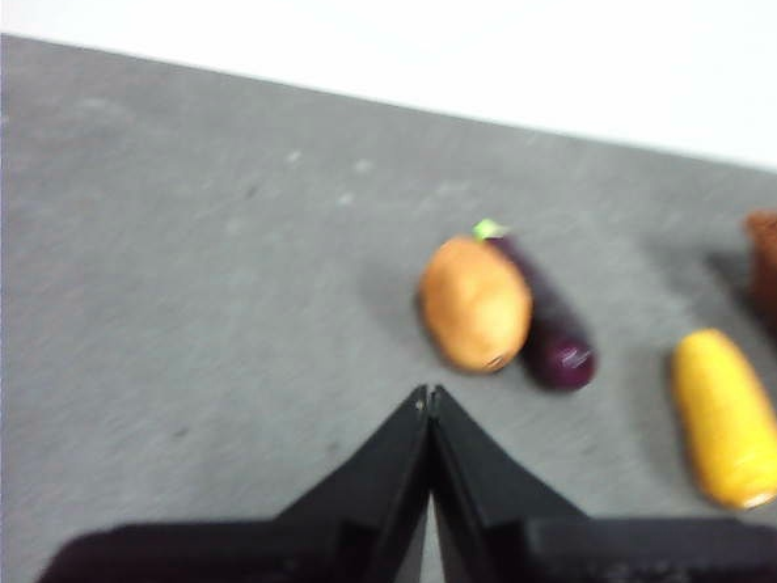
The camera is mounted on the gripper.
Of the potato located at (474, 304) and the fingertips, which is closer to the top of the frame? The potato located at (474, 304) is nearer the top of the frame than the fingertips.
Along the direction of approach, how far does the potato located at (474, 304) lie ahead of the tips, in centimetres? The potato located at (474, 304): 20.7 cm.
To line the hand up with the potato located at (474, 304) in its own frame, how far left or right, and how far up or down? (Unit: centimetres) The gripper should go 2.7 cm to the right and 6.1 cm down.
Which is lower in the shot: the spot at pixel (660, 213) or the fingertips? In the shot, the fingertips appear lower than the spot at pixel (660, 213).
